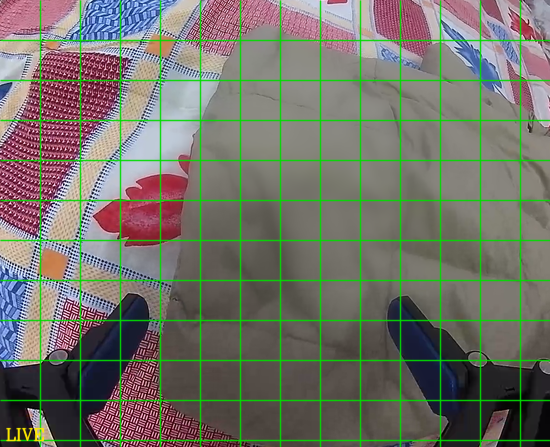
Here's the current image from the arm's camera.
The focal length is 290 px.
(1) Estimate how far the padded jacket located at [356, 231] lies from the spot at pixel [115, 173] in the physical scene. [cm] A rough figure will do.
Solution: Approximately 15cm
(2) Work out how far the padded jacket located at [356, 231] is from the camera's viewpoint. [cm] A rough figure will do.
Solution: Approximately 13cm
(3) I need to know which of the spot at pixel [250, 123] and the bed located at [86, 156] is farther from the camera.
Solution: The bed located at [86, 156]
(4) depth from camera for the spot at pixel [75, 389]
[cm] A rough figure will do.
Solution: Approximately 5cm
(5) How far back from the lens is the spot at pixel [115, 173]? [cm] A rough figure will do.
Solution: Approximately 16cm
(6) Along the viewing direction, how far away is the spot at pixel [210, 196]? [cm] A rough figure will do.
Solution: Approximately 12cm
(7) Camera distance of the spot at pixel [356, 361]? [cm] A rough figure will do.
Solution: Approximately 13cm
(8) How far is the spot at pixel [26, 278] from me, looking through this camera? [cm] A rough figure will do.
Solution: Approximately 13cm
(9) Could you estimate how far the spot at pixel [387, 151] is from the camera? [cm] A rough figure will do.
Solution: Approximately 14cm
